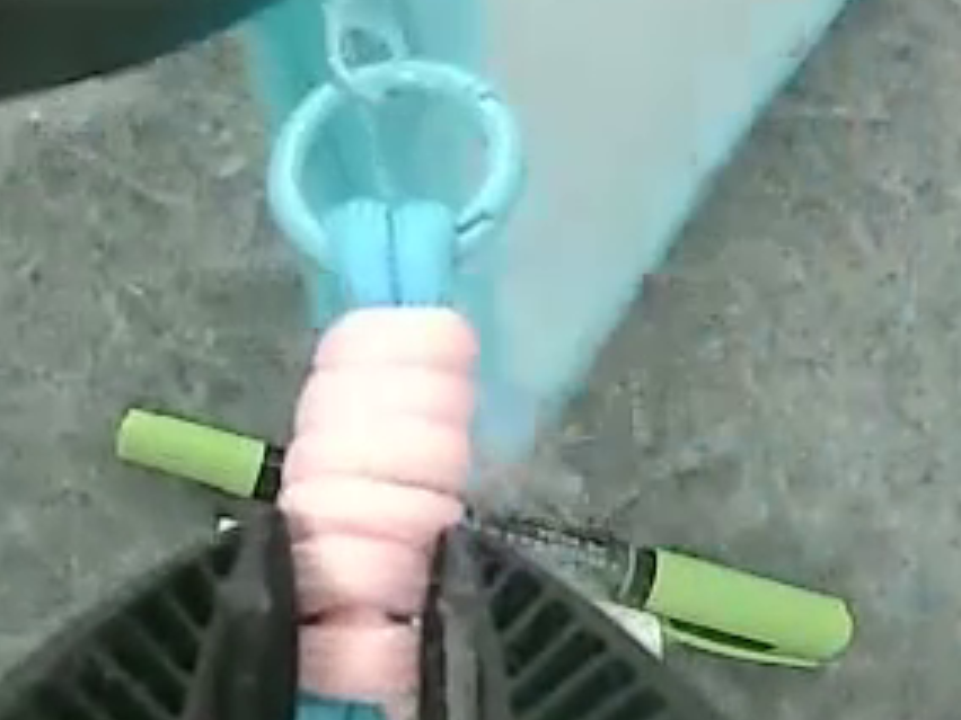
Between the green marker located at [702, 600] and the pink strap located at [377, 447], what's the distance? -> About 16 cm apart.
How far does the camera sit from the green marker located at [702, 600]? -> It's 29 cm away.
What distance is the pink strap located at [377, 447] from the camera at? -> Close to 14 cm.
Tell me how long the pink strap located at [377, 447] is, end to end. -> Best guess, 4 cm.
